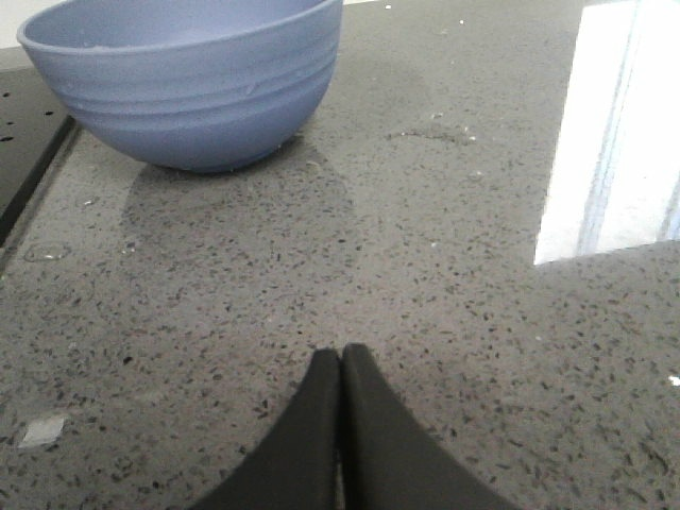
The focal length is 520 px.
<question>To reach the light blue bowl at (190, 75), how far do I go left or right, up or down, forward or back? Roughly is fine. Say it as you would aloud.</question>
<answer>left: six centimetres / up: six centimetres / forward: eleven centimetres</answer>
